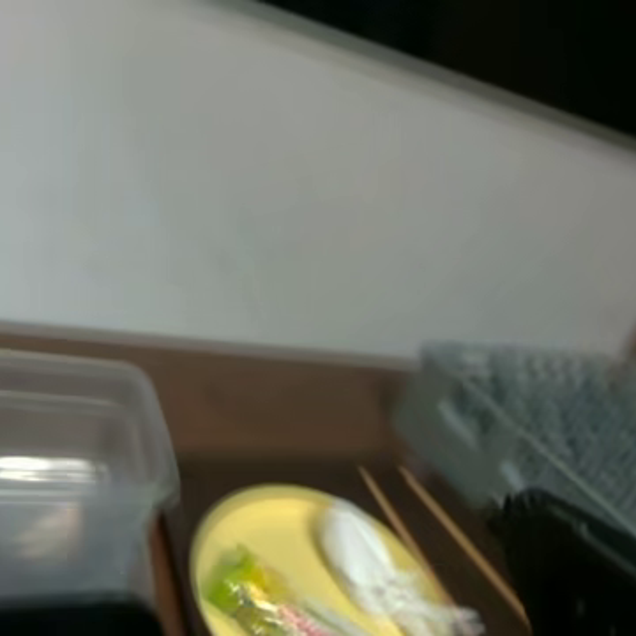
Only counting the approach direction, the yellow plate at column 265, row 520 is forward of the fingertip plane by 26.6 centimeters.
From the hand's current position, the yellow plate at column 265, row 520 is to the right.
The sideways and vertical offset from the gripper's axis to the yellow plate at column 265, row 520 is 2.0 centimeters right and 27.0 centimeters down.
